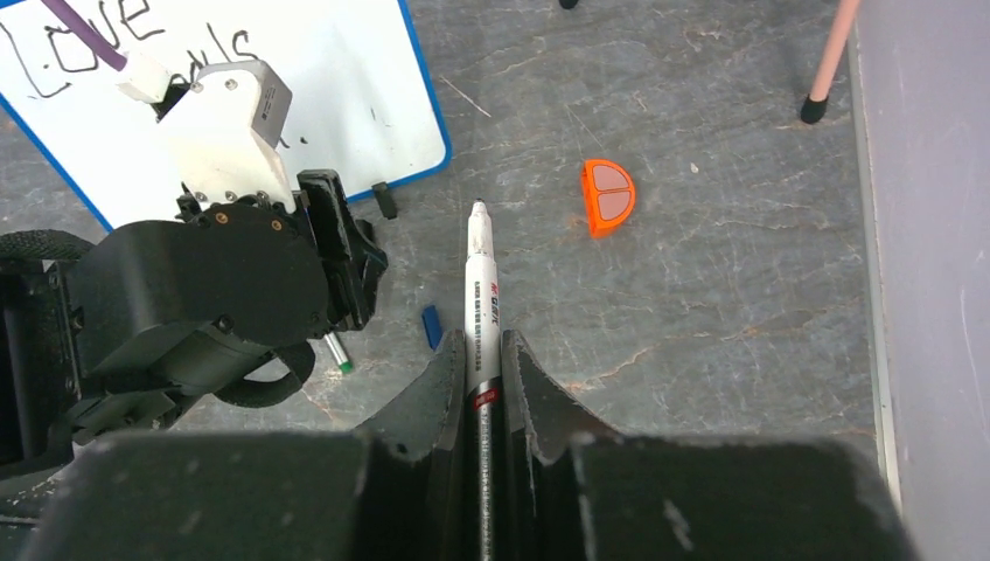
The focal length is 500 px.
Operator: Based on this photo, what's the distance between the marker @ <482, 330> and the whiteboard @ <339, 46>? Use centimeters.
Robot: ~33.8 centimeters
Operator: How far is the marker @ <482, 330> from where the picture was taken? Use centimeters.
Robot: ~13.3 centimeters
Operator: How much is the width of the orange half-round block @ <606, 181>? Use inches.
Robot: ~1.7 inches
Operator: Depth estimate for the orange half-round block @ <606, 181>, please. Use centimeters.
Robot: ~43.9 centimeters
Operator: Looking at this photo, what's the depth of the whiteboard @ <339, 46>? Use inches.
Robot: ~15.2 inches
